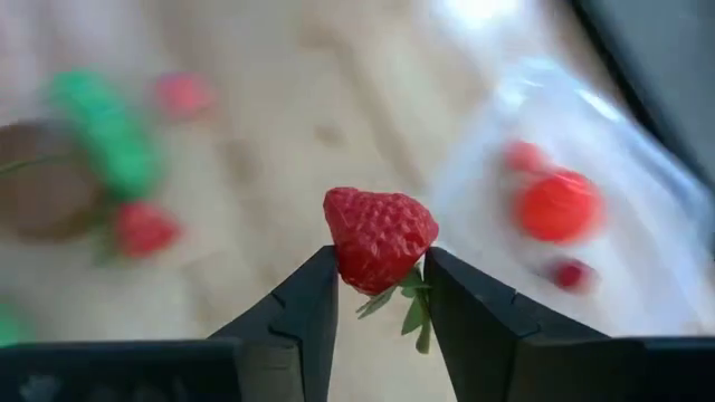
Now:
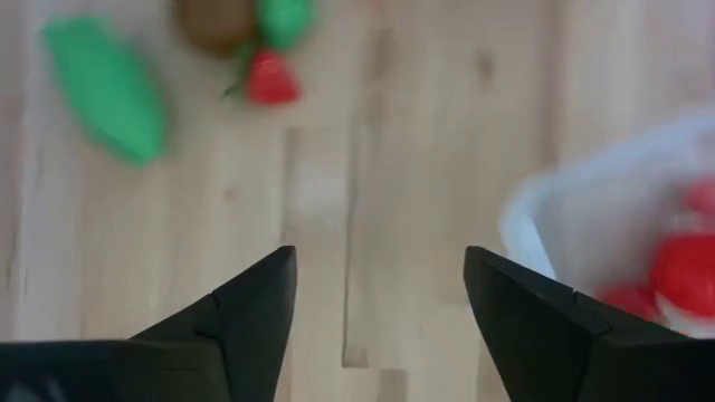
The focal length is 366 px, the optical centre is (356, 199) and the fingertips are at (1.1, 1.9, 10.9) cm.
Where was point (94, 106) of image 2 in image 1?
out of view
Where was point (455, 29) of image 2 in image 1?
[290, 116]
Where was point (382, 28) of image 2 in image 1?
[229, 140]
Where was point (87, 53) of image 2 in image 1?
out of view
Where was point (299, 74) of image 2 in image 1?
[173, 211]
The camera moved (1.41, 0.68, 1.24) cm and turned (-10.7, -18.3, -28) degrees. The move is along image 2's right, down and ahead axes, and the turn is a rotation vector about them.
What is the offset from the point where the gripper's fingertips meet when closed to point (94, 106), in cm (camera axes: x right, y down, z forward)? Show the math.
Match in image 1: out of view, so can't triangulate
Depth ≈ 20.7 cm
Right of the camera ≈ -15.0 cm
Down from the camera ≈ -5.3 cm
Offset = (right, down, depth) − fingertips = (-15.0, -5.3, 20.7) − (1.1, 1.9, 10.9) = (-16.1, -7.2, 9.8) cm
Would the fingertips close on that exact spot? no
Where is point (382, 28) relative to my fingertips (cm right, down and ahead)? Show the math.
Match in image 1: (229, 140)
Lens distortion: small
Corrected for the turn = (229, 140) rotated by (10.7, 18.3, 28) degrees = (402, 47)
Parallax in x = 402 − 382 = 20 px
Pixels from centre = 402 − 356 = 46 px
Depth = (focal length × move right − pixels from centre × move ahead) ÷ parallax = (366 × 1.41 − 46 × 1.24) ÷ 20 = (516.06 − 57.04) ÷ 20 = 459.02 ÷ 20 = 23.0 cm
Right of the camera = (x − centre x) × depth ÷ focal length = (382 − 356) × 23.0 ÷ 366 = 1.6 cm
Down from the camera = (y − centre y) × depth ÷ focal length = (28 − 199) × 23.0 ÷ 366 = -10.7 cm
Offset = (right, down, depth) − fingertips = (1.6, -10.7, 23.0) − (1.1, 1.9, 10.9) = (0.5, -12.6, 12.1) cm
Would the fingertips close on that exact spot? no
